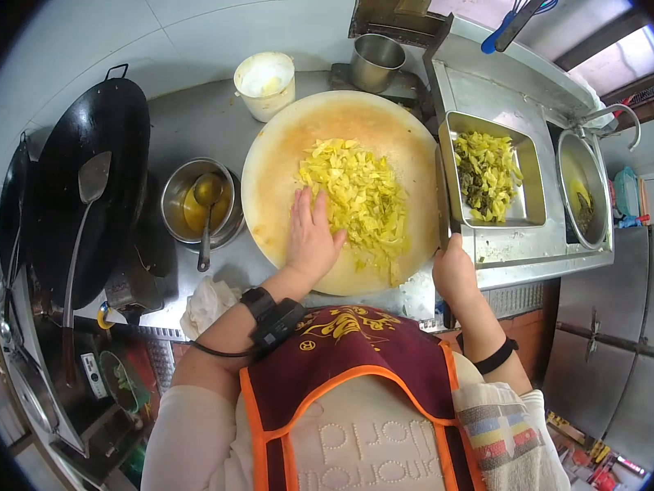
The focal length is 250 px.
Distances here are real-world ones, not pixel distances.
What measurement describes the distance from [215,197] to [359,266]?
31.7 cm

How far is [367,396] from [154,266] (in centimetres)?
53.5

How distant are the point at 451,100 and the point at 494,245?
300 millimetres

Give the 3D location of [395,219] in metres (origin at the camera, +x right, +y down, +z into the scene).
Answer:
(0.117, -0.044, 0.418)

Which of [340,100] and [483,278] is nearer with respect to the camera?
[483,278]

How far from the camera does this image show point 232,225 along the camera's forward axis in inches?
19.07

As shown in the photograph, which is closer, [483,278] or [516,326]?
[483,278]

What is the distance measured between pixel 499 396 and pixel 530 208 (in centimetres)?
42.5

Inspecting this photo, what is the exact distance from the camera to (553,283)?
1.16 meters

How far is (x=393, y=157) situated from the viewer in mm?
438

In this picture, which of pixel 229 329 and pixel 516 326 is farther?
pixel 516 326

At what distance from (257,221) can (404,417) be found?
36.5 centimetres

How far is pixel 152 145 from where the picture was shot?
47.7 centimetres

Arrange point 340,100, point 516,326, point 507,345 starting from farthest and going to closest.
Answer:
point 516,326 > point 340,100 > point 507,345

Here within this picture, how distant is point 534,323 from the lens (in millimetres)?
1235

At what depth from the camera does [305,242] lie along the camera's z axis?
14.71 inches

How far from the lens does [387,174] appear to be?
40.6 centimetres

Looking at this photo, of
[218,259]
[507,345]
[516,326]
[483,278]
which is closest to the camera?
[507,345]

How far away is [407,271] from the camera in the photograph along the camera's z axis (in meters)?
0.45

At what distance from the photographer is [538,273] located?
1.317 feet

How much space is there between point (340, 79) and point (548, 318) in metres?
1.91

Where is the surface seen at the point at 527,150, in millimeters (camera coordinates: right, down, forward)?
(430, -212, 384)

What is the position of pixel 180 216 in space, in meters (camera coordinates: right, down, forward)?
(-0.306, -0.061, 0.459)
